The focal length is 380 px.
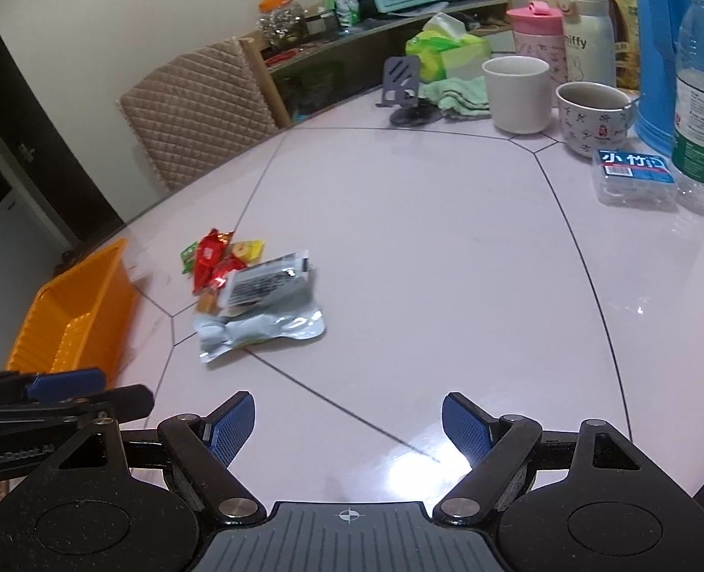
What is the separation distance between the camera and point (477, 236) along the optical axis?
32.1cm

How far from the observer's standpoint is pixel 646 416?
0.572ft

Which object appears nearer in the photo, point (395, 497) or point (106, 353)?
point (395, 497)

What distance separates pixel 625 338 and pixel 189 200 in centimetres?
61.6

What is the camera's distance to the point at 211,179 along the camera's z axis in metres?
0.60

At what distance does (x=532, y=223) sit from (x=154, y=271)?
0.46 meters

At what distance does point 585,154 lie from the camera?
0.34m

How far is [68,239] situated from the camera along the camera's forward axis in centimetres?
255.2

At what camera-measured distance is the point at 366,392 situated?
0.839ft

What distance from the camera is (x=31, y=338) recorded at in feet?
1.27

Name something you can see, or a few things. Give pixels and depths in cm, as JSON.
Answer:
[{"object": "white mug", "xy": [519, 94], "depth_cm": 36.3}, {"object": "chair", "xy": [198, 115], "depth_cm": 104.7}, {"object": "black-and-white packet", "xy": [266, 282], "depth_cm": 32.9}, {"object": "phone stand", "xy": [403, 89], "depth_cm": 47.2}, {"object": "patterned cup", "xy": [595, 115], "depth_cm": 29.1}, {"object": "green cloth", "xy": [461, 97], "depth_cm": 45.6}]

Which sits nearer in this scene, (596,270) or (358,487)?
(358,487)

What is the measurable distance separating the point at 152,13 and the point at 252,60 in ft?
1.67

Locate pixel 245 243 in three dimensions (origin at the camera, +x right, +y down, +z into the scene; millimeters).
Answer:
(-116, -48, 404)

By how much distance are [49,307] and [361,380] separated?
494mm

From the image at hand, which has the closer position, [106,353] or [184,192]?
[106,353]

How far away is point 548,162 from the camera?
1.182 feet

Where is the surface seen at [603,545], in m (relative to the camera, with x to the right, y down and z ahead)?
(0.039, 0.039, 0.038)
